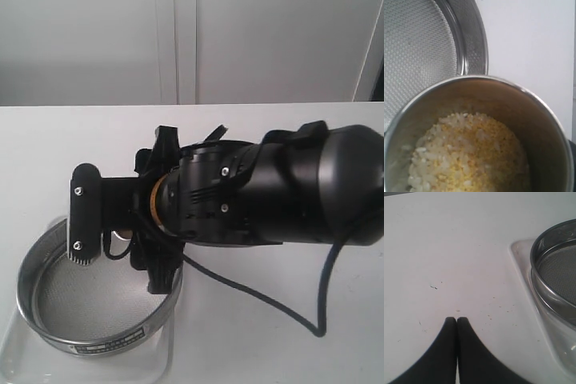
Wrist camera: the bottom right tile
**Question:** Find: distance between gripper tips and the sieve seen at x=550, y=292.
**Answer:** Roughly 162 millimetres.

